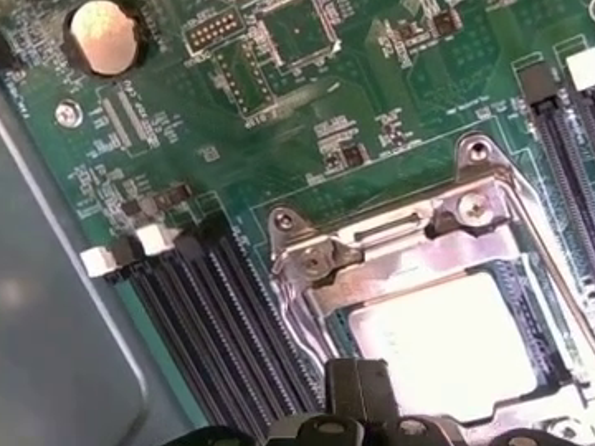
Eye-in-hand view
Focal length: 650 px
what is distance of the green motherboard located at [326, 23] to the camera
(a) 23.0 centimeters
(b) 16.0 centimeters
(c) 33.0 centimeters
b
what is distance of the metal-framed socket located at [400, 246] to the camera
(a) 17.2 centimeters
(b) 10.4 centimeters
a
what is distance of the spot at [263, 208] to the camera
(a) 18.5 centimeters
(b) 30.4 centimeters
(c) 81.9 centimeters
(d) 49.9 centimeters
a
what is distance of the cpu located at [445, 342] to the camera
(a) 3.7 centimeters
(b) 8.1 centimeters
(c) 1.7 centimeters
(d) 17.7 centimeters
d
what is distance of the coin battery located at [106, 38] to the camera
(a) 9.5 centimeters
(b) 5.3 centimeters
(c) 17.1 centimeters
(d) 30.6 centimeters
c
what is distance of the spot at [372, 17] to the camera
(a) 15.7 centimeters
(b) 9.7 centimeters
a
